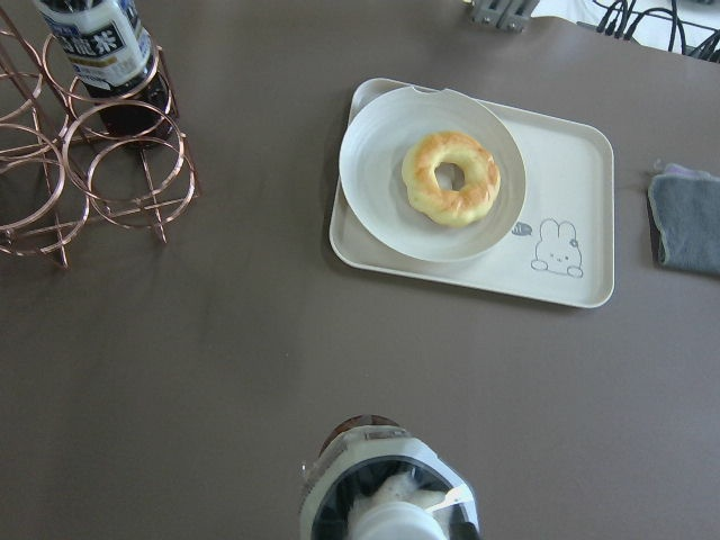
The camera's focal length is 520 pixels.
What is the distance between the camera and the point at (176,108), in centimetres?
52.4 cm
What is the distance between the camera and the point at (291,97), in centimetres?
56.2 cm
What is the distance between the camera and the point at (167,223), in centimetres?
50.4 cm
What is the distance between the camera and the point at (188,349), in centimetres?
47.7 cm
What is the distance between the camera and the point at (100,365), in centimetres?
46.1 cm
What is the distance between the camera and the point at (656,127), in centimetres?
64.1 cm
